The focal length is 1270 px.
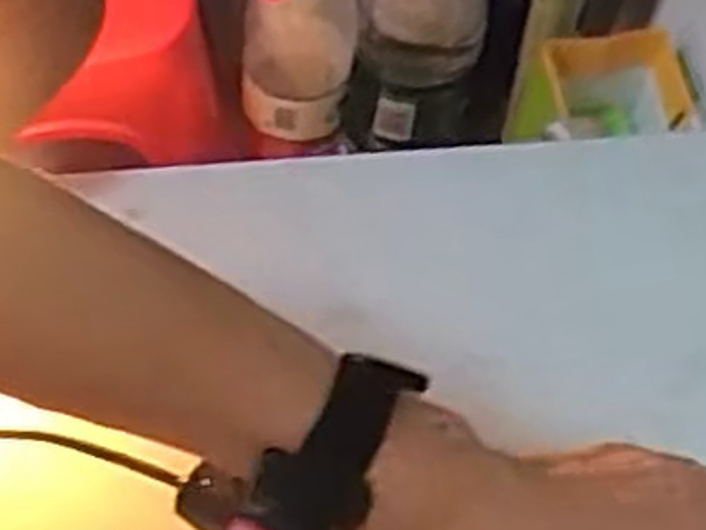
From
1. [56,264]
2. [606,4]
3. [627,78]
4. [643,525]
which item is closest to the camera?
[56,264]

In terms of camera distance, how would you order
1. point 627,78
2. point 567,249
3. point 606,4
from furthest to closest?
point 606,4
point 627,78
point 567,249

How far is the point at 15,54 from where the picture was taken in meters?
0.63

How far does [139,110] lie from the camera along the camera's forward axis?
84.1cm

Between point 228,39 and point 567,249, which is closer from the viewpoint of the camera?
point 567,249

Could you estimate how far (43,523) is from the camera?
0.49m

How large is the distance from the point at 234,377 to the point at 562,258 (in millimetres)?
243

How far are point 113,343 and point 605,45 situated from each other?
61.8 cm

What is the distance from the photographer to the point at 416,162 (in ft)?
1.96

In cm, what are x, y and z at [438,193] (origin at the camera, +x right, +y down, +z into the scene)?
(3.9, -3.3, 58.9)

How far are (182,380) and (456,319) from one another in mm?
219

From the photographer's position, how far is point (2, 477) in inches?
19.55

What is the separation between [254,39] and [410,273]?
40.4 cm

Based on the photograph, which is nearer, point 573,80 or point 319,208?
point 319,208

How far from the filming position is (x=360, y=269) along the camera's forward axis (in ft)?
1.88

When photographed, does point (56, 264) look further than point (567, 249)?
No

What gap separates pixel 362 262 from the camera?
22.60 inches

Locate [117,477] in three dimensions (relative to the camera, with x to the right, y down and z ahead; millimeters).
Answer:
(-95, 86, 505)

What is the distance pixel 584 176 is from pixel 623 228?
0.102ft

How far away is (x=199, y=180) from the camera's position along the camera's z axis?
582 millimetres

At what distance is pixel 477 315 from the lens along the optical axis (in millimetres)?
570

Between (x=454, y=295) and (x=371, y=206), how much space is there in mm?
56

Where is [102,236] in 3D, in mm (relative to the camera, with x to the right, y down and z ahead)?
(-74, -9, 371)
